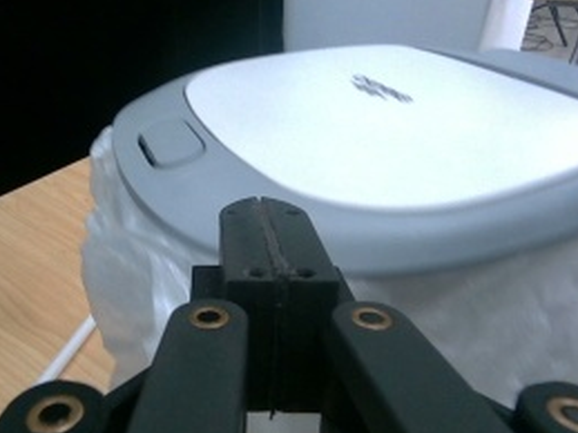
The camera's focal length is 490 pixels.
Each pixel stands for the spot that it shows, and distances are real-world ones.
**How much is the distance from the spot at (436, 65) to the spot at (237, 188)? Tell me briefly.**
Looks like 14.4 centimeters.

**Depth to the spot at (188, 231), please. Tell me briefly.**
Roughly 13.8 centimeters.

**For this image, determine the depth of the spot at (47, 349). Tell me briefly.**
40.2 centimeters or so.

